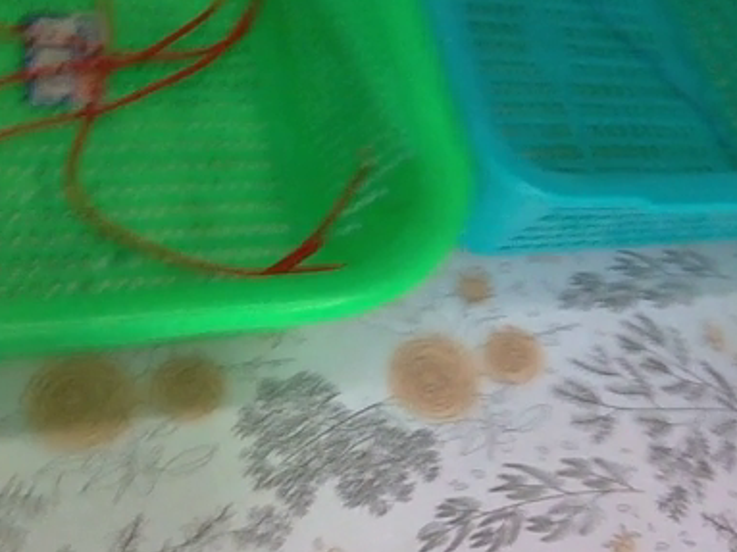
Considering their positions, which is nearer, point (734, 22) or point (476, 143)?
point (476, 143)

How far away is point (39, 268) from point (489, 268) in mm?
203

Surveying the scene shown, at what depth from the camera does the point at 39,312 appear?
0.206 metres

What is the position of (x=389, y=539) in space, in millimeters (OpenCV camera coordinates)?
(8, 105, 293)

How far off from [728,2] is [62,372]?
16.72 inches

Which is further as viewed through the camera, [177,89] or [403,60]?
[177,89]

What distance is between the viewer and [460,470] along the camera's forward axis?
0.315 m

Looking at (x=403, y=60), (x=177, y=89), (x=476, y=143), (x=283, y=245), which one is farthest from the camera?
(x=177, y=89)

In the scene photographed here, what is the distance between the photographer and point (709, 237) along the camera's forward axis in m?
0.398

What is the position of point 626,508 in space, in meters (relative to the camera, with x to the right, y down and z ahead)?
(0.115, 0.104, 0.323)

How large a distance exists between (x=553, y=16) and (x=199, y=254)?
0.923 ft

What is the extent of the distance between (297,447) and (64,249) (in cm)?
12.7

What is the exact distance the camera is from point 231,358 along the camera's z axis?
0.316 metres

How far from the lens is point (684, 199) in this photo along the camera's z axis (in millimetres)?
277

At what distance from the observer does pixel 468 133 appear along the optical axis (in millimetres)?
266

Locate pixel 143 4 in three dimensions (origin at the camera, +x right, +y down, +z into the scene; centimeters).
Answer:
(-11.4, -13.7, 39.4)

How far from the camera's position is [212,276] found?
12.81 inches

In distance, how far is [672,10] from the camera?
0.491 m

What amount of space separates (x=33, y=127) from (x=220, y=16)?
117 mm

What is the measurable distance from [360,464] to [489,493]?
0.188 feet

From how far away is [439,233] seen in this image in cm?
25.1

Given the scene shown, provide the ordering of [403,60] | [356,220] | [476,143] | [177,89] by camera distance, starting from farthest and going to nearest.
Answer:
1. [177,89]
2. [356,220]
3. [403,60]
4. [476,143]

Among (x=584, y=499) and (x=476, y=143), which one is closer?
(x=476, y=143)
